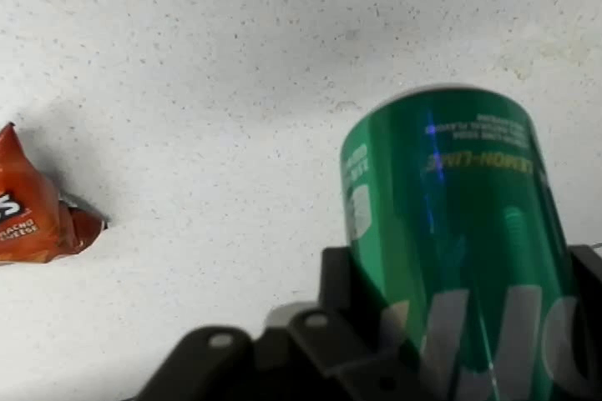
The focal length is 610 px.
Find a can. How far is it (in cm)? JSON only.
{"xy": [457, 203], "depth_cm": 13.8}
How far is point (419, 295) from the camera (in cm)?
13.2
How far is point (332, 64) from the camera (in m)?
0.446
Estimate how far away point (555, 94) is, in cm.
51.8
